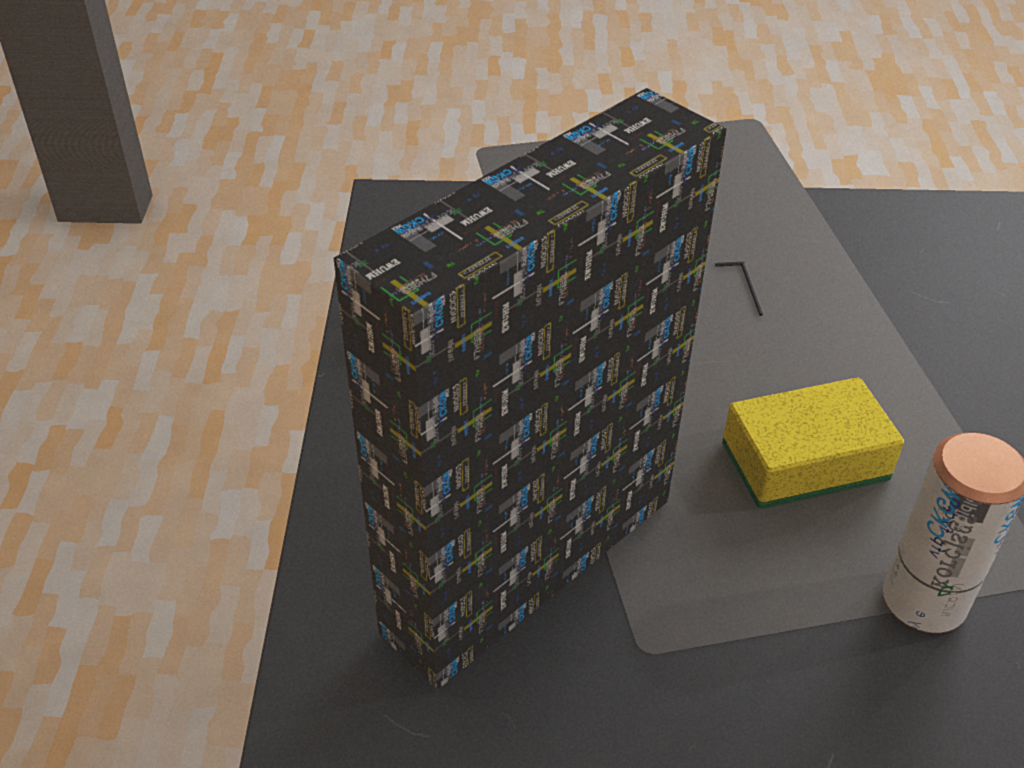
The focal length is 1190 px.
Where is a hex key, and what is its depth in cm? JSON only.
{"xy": [747, 278], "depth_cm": 98.9}
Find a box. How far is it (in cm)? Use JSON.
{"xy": [525, 371], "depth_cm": 59.4}
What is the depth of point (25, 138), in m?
2.397
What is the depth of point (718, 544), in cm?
79.5
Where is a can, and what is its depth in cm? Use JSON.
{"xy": [954, 531], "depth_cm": 67.7}
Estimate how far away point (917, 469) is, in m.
0.844
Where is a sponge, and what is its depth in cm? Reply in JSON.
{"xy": [811, 442], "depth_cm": 80.6}
